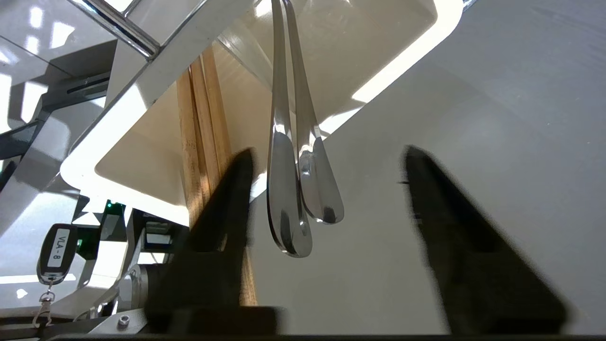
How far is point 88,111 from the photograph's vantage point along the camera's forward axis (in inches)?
15.66

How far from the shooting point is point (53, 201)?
44.8 centimetres

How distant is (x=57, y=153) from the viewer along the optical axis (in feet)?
1.350

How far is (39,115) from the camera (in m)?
0.391

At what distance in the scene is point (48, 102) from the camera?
1.298 feet

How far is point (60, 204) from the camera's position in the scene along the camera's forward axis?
458mm

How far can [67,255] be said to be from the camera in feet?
0.963

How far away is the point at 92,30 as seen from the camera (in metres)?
0.503

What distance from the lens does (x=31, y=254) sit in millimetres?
487
